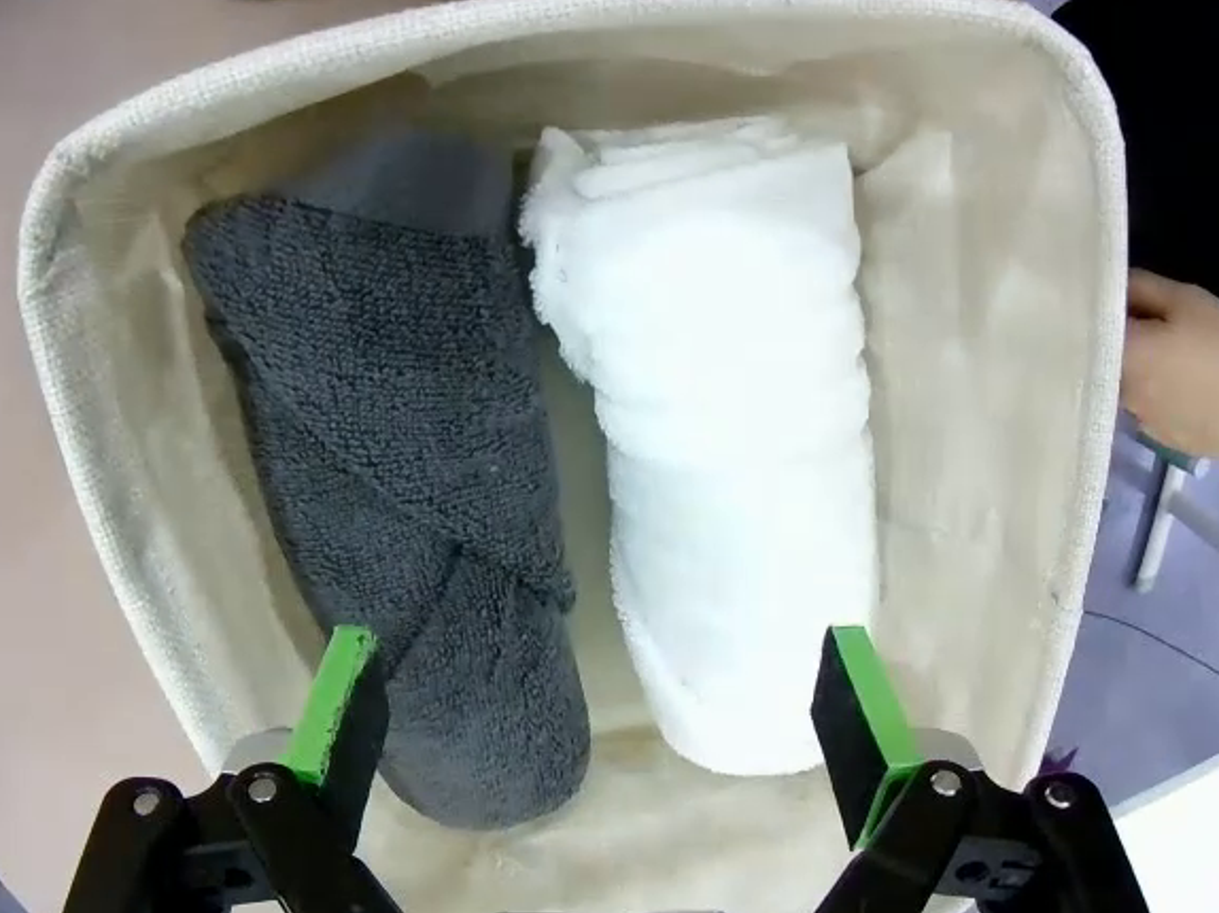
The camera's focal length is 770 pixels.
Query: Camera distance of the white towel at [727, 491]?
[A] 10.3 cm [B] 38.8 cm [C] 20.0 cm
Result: C
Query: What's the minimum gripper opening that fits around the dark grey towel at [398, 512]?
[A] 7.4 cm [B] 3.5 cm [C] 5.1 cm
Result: A
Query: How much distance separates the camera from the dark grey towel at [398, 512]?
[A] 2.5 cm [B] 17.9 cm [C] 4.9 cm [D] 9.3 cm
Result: B
